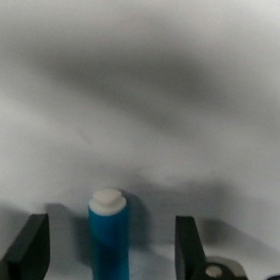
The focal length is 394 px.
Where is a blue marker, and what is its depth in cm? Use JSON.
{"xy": [110, 266], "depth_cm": 16.0}
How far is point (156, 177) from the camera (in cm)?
16.5
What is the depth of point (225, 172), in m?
0.16
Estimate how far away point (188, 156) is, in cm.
16.2
